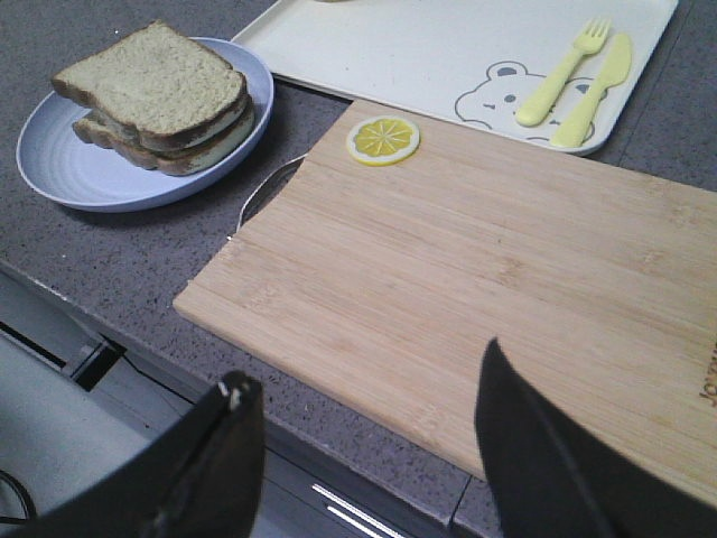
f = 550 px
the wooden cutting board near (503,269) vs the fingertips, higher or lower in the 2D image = higher
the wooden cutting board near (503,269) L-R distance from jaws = 8.9 centimetres to the right
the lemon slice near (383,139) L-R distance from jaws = 1.7 centimetres to the right
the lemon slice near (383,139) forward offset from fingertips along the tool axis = 34.1 centimetres
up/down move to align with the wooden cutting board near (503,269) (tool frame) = 6.0 centimetres down
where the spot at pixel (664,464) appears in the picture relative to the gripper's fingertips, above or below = below
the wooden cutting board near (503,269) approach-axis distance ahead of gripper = 22.7 centimetres
